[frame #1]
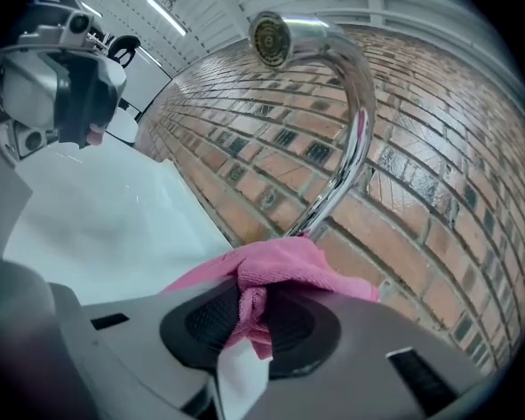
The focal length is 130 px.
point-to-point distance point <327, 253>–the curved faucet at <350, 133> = 6.0 inches
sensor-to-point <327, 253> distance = 7.0 inches
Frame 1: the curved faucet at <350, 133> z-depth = 3.9 inches
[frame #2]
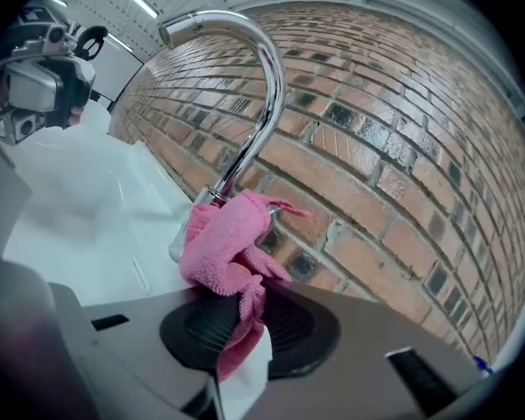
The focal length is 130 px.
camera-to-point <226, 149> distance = 9.8 inches
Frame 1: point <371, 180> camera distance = 7.0 inches
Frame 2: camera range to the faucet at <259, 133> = 5.5 inches
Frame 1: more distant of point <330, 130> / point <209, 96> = point <209, 96>
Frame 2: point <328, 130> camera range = 7.7 inches
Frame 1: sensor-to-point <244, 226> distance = 9.5 inches
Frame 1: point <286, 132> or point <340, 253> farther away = point <286, 132>
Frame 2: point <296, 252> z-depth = 7.4 inches
